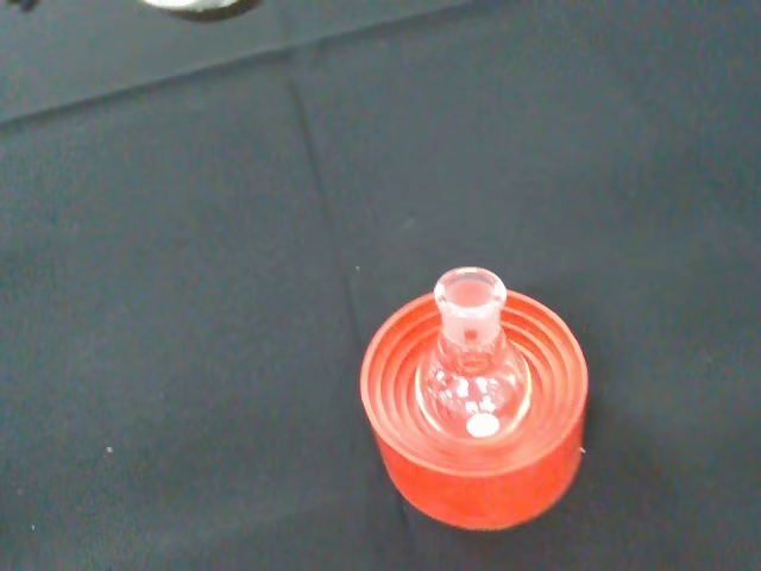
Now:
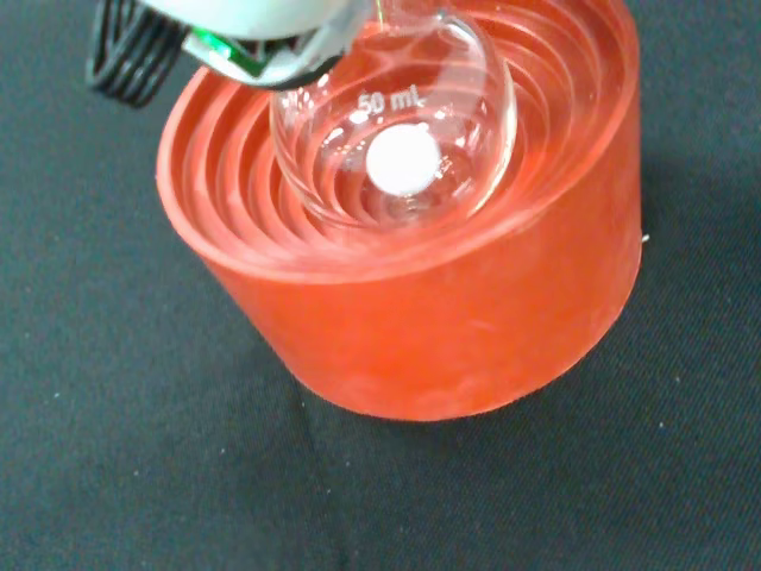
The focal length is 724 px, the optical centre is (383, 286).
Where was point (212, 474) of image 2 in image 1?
[354, 536]
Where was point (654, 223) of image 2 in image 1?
[589, 443]
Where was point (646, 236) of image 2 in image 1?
[584, 450]
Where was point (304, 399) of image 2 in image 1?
[404, 504]
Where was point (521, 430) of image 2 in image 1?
[513, 539]
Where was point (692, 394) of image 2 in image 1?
[595, 534]
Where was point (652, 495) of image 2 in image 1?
out of view
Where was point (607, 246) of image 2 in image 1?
[564, 464]
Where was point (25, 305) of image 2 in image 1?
[242, 417]
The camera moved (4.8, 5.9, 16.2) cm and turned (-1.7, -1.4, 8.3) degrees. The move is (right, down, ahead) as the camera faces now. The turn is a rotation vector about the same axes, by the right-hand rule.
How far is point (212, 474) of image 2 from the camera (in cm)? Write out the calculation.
In image 1: (354, 536)
Lens distortion: small
Corrected for the turn = (354, 536) rotated by (1.7, 1.4, -8.3) degrees = (406, 513)
Disparity in x = 406 - 212 = 194 px
Pixels from centre = 406 - 383 = 23 px
Depth = (focal length * move right - pixels from centre * move ahead) / disparity = (724 * 4.8 - 23 * 16.2) / 194 = (3475.2 - 372.6) / 194 = 3102.6 / 194 = 16.0 cm
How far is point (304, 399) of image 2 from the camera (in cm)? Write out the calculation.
In image 1: (404, 504)
Lens distortion: small
Corrected for the turn = (404, 504) rotated by (1.7, 1.4, -8.3) degrees = (451, 475)
Disparity in x = 451 - 304 = 147 px
Pixels from centre = 451 - 383 = 68 px
Depth = (focal length * move right - pixels from centre * move ahead) / disparity = (724 * 4.8 - 68 * 16.2) / 147 = (3475.2 - 1101.6) / 147 = 2373.6 / 147 = 16.1 cm
